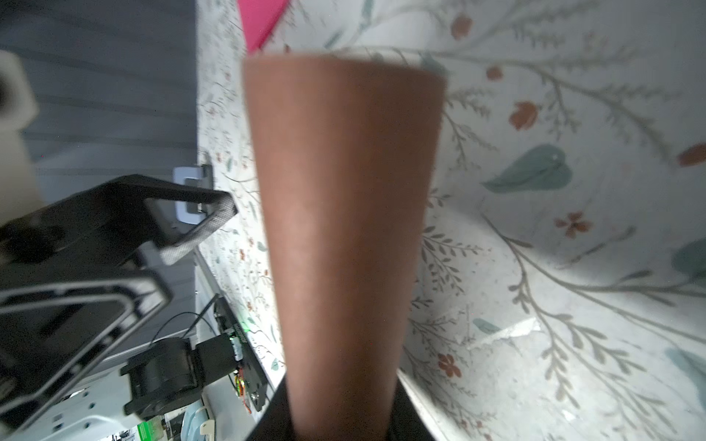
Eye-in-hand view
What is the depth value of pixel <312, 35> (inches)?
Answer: Looks like 8.5 inches.
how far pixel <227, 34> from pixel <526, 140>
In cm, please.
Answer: Straight line: 39.5 centimeters.
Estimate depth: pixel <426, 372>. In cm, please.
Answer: It's about 16.6 centimeters away.
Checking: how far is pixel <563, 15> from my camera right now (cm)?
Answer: I'd estimate 10.0 centimeters.
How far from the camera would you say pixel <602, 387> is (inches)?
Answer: It's 4.1 inches away.
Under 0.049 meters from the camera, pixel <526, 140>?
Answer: No
